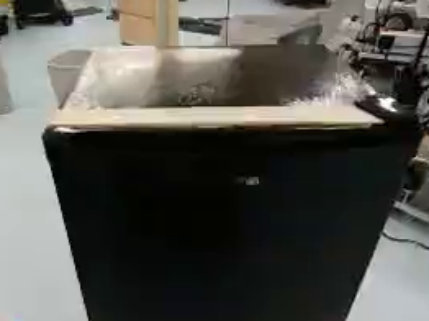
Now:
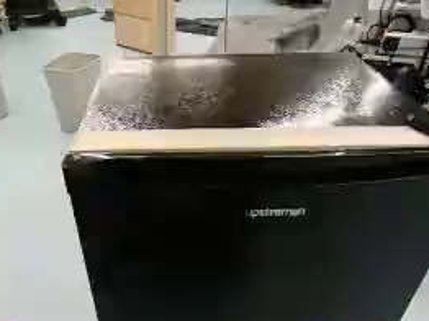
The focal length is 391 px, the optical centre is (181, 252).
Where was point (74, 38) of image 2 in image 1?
[79, 36]
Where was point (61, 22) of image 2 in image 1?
[67, 21]
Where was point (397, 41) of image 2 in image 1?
[391, 40]
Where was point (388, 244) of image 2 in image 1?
[337, 215]
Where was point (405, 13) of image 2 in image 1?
[401, 12]
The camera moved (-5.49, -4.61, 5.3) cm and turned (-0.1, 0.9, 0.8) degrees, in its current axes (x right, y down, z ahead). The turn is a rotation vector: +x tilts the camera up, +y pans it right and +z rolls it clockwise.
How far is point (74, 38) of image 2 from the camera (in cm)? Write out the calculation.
In image 1: (79, 36)
Lens distortion: small
Without the rotation = (79, 36) rotated by (0.1, -0.9, -0.8) degrees = (69, 36)
Parallax in x = 69 − 74 = -5 px, too small to triangulate
Estimated depth ≈ 427.9 cm
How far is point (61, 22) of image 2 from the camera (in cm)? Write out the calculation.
In image 1: (67, 21)
Lens distortion: small
Without the rotation = (67, 21) rotated by (0.1, -0.9, -0.8) degrees = (57, 21)
Parallax in x = 57 − 61 = -4 px, too small to triangulate
Estimated depth ≈ 476.1 cm
